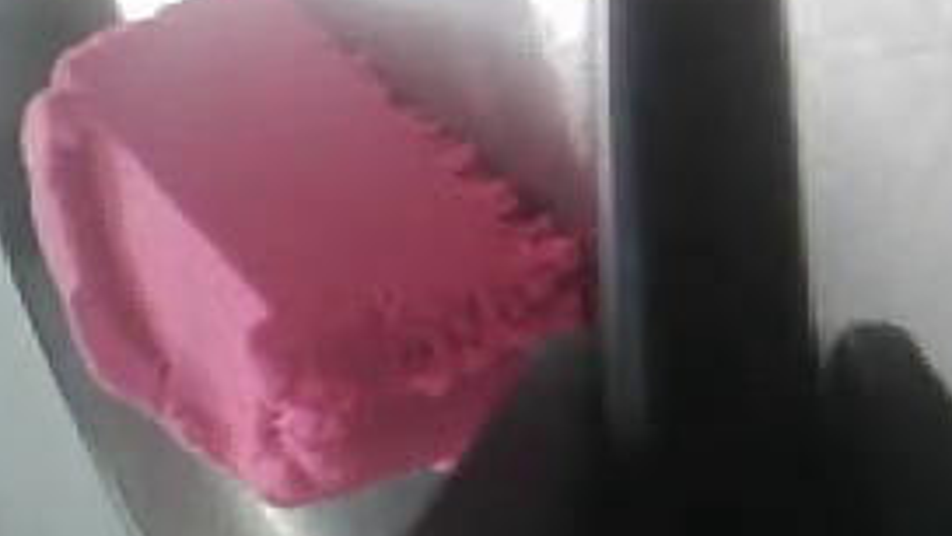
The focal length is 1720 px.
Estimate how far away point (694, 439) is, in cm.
10.5
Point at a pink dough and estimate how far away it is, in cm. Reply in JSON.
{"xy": [302, 275], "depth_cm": 16.7}
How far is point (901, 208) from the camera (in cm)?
13.5
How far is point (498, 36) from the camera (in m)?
0.17
